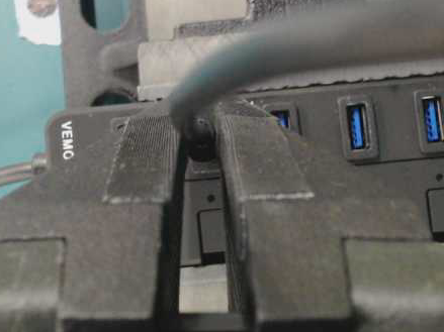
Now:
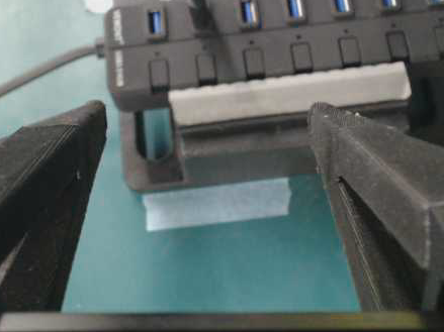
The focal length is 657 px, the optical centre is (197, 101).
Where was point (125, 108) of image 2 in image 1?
hidden
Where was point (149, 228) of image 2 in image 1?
out of view
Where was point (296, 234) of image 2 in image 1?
out of view
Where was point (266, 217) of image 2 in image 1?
out of view
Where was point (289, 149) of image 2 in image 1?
out of view
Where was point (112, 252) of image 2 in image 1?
out of view
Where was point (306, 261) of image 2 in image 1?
out of view
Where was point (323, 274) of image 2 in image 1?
out of view
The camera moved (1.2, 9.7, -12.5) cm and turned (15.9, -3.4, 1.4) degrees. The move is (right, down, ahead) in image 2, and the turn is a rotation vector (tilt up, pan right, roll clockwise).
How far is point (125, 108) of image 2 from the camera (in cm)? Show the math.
In image 1: hidden, so can't triangulate
Depth ≈ 29.7 cm
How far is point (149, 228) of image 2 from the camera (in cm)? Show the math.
In image 1: out of view, so can't triangulate
Depth ≈ 31.8 cm
